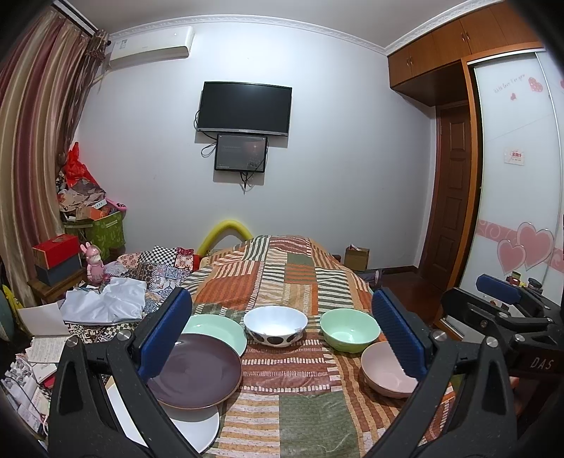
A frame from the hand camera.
Could you estimate how far the mint green plate at (215,329) is from the camera? Roughly is fine.
0.46 m

Could you estimate how far the pink bowl at (386,372) is from the camera? Roughly is fine.
0.32 m

Could you estimate how far the mint green bowl at (349,329) is from the camera? Roughly is fine.
0.48 m

Could you estimate how far the dark purple plate at (199,375) is from the camera? Roughly is fine.
0.31 m

Could you estimate how far the patchwork bedspread at (282,278) is from the camera? Roughly is fine.
0.75 m

